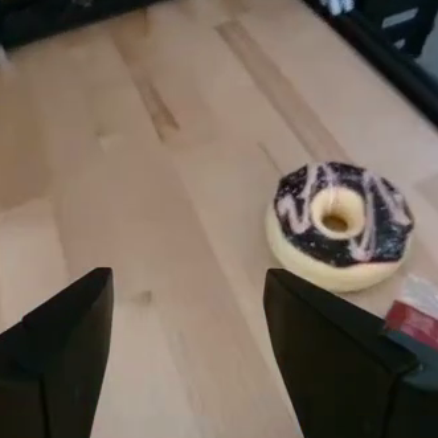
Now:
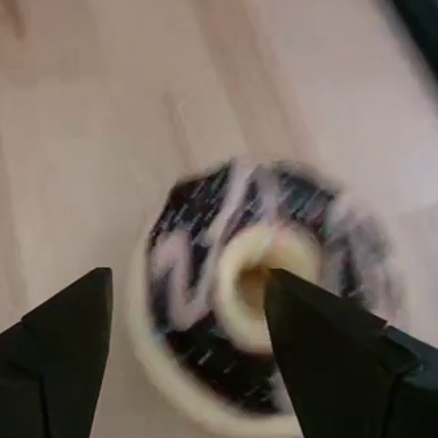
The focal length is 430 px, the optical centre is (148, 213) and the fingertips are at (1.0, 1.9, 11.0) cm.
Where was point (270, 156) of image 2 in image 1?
[326, 160]
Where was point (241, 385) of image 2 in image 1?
[333, 252]
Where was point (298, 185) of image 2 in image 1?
[343, 167]
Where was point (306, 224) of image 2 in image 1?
[351, 183]
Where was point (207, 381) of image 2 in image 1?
[316, 253]
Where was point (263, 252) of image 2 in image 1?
[333, 198]
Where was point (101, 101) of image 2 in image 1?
[225, 150]
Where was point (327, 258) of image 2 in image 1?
[367, 196]
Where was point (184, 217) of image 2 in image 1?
[289, 189]
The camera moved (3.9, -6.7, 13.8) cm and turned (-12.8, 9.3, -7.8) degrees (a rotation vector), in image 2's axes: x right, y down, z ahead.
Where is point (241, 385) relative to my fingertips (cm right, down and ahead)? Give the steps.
Same point in image 1: (333, 252)
Lens distortion: small
Without the rotation = (333, 252) rotated by (12.8, -9.3, 7.8) degrees = (255, 175)
Shift in y = 175 - 385 = -210 px
Pixels from centre = 175 - 213 = -38 px
Depth = (focal length × move down - pixels from centre × move ahead) / shift = (430 × (-6.7) - (-38) × 13.8) / (-210) = (-2881 - (-524.4)) / (-210) = -2356.6 / (-210) = 11.2 cm
Right of the camera = (x - centre x) × depth / focal length = (241 - 148) × 11.2 / 430 = 2.4 cm
Down from the camera = (y - centre y) × depth / focal length = (385 - 213) × 11.2 / 430 = 4.5 cm
Offset = (right, down, depth) - fingertips = (2.4, 4.5, 11.2) - (1.0, 1.9, 11.0) = (1.4, 2.6, 0.2) cm
Between the fingers? no
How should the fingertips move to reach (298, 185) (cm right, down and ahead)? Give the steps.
Same point in image 1: (343, 167)
Lens distortion: small
Without the rotation = (343, 167) rotated by (12.8, -9.3, 7.8) degrees = (281, 94)
Shift in y = 94 - 185 = -91 px
Pixels from centre = 94 - 213 = -119 px
Depth = (focal length × move down - pixels from centre × move ahead) / shift = (430 × (-6.7) - (-119) × 13.8) / (-91) = (-2881 - (-1642.2)) / (-91) = -1238.8 / (-91) = 13.6 cm
Right of the camera = (x - centre x) × depth / focal length = (298 - 148) × 13.6 / 430 = 4.7 cm
Down from the camera = (y - centre y) × depth / focal length = (185 - 213) × 13.6 / 430 = -0.9 cm
Offset = (right, down, depth) - fingertips = (4.7, -0.9, 13.6) - (1.0, 1.9, 11.0) = (3.7, -2.8, 2.6) cm
Between the fingers? no
